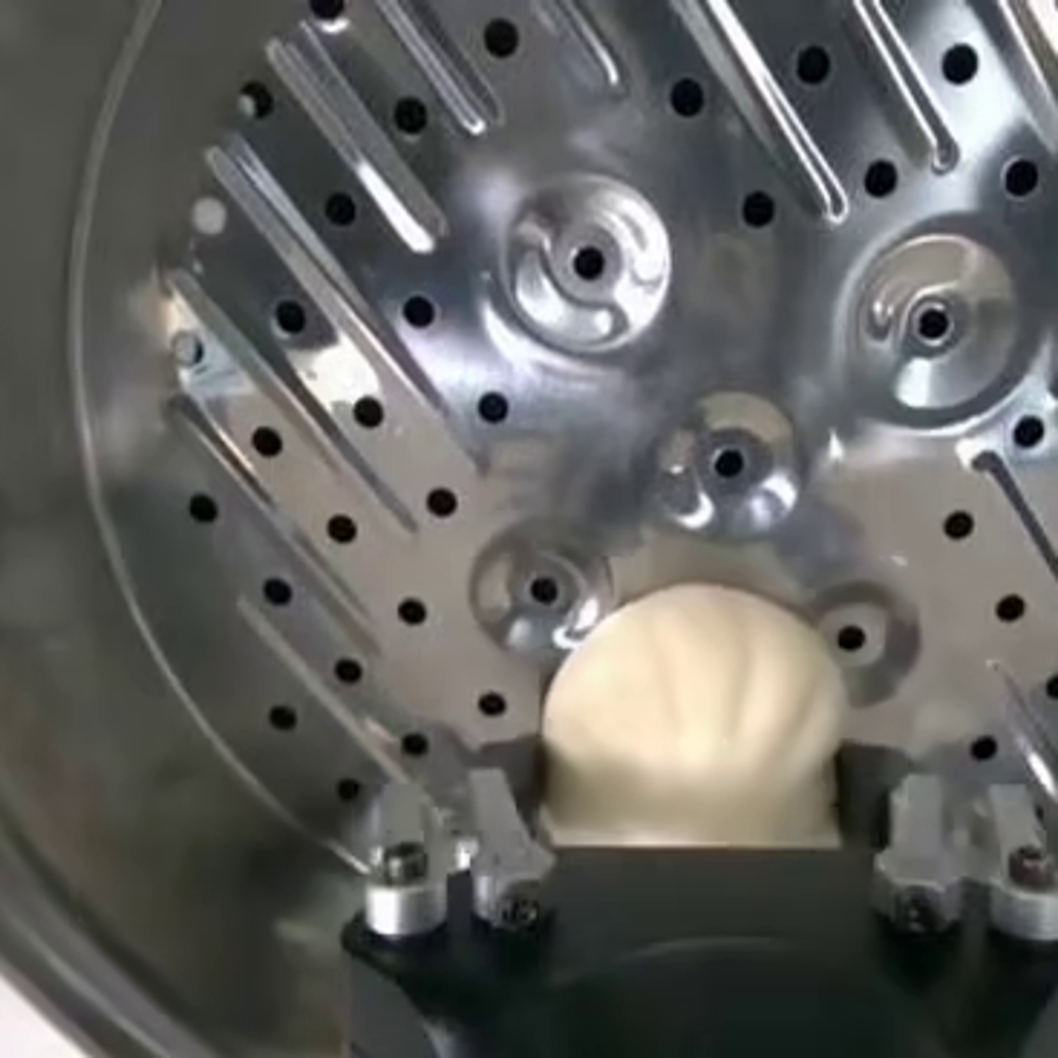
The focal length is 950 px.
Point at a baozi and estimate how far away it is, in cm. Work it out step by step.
Pixel: (699, 713)
Edge pixels: (544, 713), (847, 718)
Size in pixels = √((847 − 544)² + (718 − 713)²) = 303 px
Actual size ≈ 7.4 cm
Distance = focal length × actual size / size in pixels = 950 × 7.4 / 303 = 23.2 cm
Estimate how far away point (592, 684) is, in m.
0.228
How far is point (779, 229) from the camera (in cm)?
19.1
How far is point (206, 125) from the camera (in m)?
0.184
